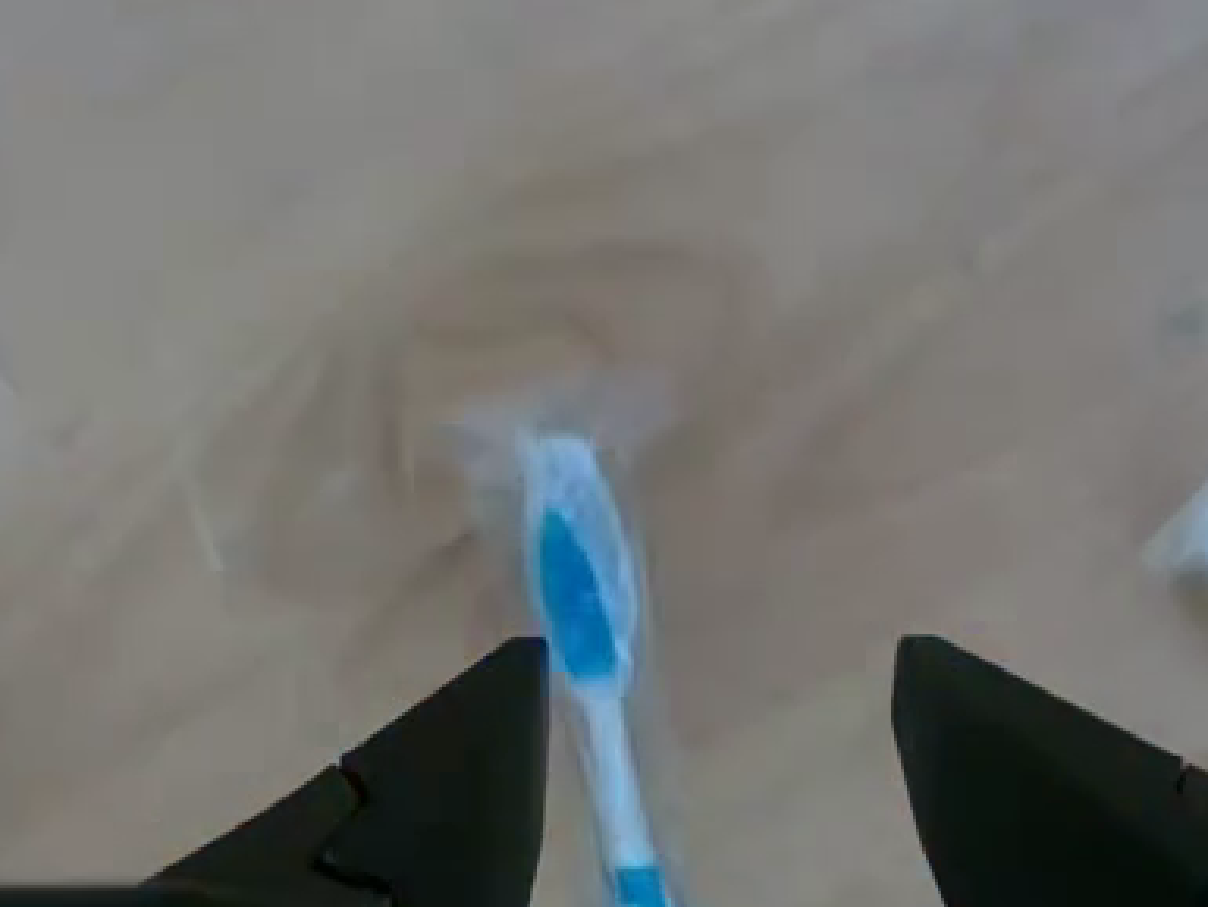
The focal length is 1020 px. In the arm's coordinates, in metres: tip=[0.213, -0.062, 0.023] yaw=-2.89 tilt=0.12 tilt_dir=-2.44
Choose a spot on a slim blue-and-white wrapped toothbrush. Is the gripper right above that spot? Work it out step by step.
Slim blue-and-white wrapped toothbrush: at (591, 673)
Where the gripper would land: (663, 547)
Error right in the picture ≈ -0.010 m
Error up in the picture ≈ -0.020 m
Picture right, in the arm's axes = (cos(yaw), sin(yaw)) = (cos(-2.89), sin(-2.89)) = (-0.969, -0.249)
Picture up, in the arm's axes = (-sin(yaw), cos(yaw)) = (0.249, -0.969)
Move = error right × picture right + error up × picture up = -0.010 × (-0.969, -0.249) + (-0.020) × (0.249, -0.969) = (0.005, 0.022) m
Goal = tip + move = (0.213, -0.062) + (0.005, 0.022) = (0.218, -0.040) m
Distance to move = √(0.005² + 0.022²) = 0.023 m
Lined up (within 0.02 m)? 0.023 ≥ 0.02, so no
